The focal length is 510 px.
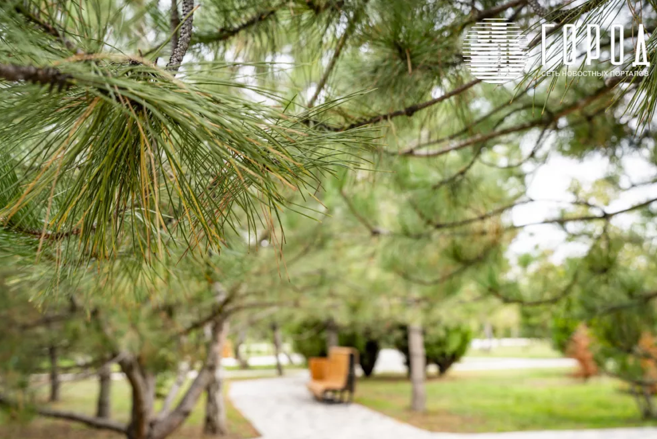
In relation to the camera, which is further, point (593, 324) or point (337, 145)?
point (593, 324)

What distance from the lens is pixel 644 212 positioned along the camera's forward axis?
3.52 m

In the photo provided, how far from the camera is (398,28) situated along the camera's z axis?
1466 millimetres

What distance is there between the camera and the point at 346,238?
14.4 ft

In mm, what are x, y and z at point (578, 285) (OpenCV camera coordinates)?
(1651, 433, 3382)

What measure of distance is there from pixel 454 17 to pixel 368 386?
10.6 m

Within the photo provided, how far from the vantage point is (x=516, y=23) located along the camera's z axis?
1.57 m

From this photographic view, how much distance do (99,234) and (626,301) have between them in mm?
3417

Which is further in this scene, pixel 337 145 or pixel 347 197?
pixel 347 197

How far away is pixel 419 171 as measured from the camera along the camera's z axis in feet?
10.9

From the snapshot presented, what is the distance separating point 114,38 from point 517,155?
241 centimetres

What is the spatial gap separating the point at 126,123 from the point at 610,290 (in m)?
3.72

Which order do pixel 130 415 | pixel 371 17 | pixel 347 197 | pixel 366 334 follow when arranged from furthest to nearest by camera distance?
1. pixel 366 334
2. pixel 130 415
3. pixel 347 197
4. pixel 371 17

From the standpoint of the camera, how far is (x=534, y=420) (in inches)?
282

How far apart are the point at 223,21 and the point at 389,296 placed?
5.48 m

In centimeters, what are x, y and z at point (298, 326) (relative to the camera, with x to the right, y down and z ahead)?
(-75, 261, 1250)

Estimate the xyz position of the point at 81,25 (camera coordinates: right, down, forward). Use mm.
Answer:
(-501, -393, 1036)

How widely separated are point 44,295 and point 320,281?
160 inches

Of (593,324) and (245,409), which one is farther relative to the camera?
(245,409)

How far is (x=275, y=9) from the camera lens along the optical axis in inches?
60.9

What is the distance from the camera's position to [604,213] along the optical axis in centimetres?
238

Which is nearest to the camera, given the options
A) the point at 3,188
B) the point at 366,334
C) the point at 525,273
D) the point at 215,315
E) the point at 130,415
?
the point at 3,188

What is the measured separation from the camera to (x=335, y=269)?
5.34m
